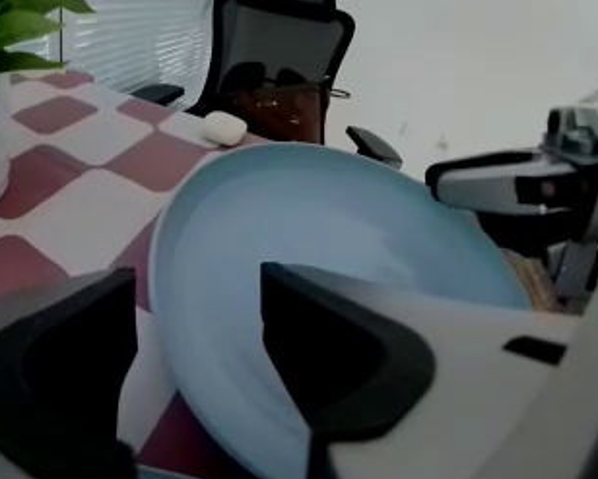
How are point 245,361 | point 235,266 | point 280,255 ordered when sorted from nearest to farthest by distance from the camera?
point 245,361, point 235,266, point 280,255

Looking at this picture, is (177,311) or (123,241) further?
(123,241)

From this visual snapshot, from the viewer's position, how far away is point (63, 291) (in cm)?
6.4

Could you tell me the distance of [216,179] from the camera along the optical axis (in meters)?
0.20

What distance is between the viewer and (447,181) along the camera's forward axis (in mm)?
219

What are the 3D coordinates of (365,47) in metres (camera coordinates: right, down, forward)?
(0.413, -0.960, 1.358)

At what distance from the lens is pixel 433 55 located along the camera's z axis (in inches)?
55.48

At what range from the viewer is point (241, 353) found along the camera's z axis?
149 millimetres

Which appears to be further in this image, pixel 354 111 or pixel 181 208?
pixel 354 111

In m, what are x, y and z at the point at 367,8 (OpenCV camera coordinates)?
(0.432, -1.106, 1.217)

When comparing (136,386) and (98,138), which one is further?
(98,138)

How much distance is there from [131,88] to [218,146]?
0.53 meters

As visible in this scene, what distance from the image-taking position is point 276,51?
0.91 m

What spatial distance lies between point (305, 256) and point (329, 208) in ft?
0.17

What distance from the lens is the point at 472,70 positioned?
1.48 meters

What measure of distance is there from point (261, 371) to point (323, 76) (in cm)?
106.0

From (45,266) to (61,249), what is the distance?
15 mm

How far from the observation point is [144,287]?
0.15 metres

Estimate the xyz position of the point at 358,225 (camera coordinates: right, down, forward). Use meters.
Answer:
(0.048, -0.010, 0.252)

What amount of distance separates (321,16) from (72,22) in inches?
33.85

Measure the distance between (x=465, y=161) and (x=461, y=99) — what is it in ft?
5.77

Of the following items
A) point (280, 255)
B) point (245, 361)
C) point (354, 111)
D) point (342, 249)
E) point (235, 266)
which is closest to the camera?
point (245, 361)

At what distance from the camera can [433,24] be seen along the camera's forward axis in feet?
4.24
